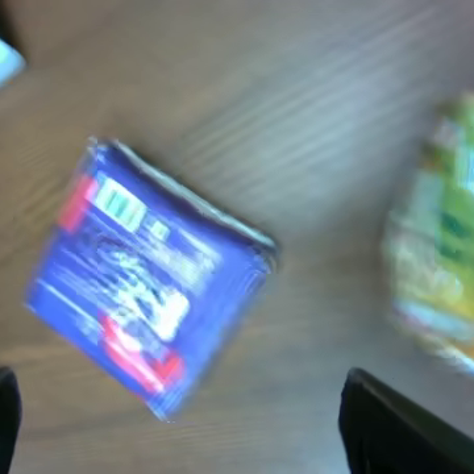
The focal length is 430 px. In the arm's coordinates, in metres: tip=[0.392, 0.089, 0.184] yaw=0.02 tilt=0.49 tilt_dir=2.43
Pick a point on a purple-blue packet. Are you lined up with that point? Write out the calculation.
Purple-blue packet: pixel (157, 267)
Spot straight below the gripper: (291, 258)
Error right in the image ≈ -0.068 m
Error up in the image ≈ -0.001 m
Image right, in the arm's axes = (cos(yaw), sin(yaw)) = (cos(0.02), sin(0.02)) = (1.000, 0.020)
Image up, in the arm's axes = (-sin(yaw), cos(yaw)) = (-0.020, 1.000)
Move = error right × image right + error up × image up = -0.068 × (1.000, 0.020) + (-0.001) × (-0.020, 1.000) = (-0.068, -0.002) m
New position = tip + move = (0.392, 0.089) + (-0.068, -0.002) = (0.324, 0.087) m
Distance to move = √((-0.068)² + (-0.002)²) = 0.068 m
Lined up (within 0.02 m)? 0.068 ≥ 0.02, so no
